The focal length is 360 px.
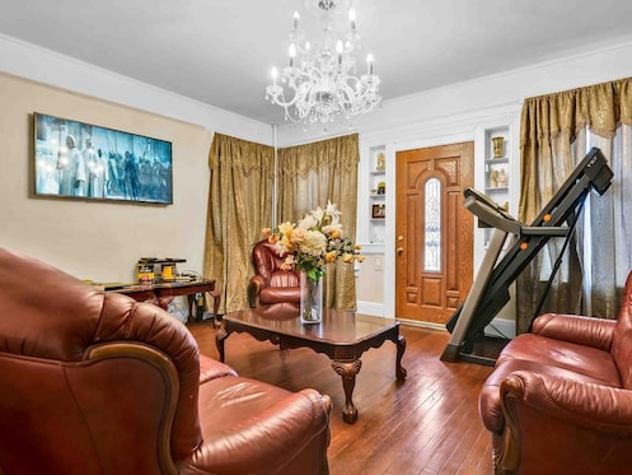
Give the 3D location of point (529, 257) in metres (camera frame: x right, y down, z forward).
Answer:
(1.72, 0.16, 2.78)

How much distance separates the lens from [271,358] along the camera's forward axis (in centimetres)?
319

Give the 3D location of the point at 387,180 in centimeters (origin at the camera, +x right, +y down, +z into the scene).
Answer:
(93, -74, 460)

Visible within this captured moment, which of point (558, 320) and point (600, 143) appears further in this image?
point (600, 143)

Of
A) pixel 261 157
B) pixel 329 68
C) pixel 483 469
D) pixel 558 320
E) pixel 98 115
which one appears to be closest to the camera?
pixel 483 469

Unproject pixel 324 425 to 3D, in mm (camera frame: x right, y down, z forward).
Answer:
(35, 653, 1264)

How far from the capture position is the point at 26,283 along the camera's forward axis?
81 cm

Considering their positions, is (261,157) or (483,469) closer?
(483,469)

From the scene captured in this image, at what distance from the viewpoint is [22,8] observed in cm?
286

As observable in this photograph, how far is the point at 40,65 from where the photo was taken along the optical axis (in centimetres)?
346

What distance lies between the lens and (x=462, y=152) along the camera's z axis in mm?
3988

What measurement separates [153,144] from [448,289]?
3.77 m

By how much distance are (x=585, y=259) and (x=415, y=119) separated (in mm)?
2382

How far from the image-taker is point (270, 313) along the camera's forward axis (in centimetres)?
299

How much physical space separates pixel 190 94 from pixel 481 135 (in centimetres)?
345

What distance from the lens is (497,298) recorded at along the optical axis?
9.79 feet

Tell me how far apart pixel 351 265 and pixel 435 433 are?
2988 mm

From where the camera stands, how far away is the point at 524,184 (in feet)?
11.4

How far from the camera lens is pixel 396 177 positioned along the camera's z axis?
179 inches

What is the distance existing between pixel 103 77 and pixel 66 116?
0.57 metres

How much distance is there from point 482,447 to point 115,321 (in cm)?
186

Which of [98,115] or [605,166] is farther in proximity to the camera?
[98,115]

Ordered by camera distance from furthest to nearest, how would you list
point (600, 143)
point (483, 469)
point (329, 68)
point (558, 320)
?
point (600, 143), point (329, 68), point (558, 320), point (483, 469)
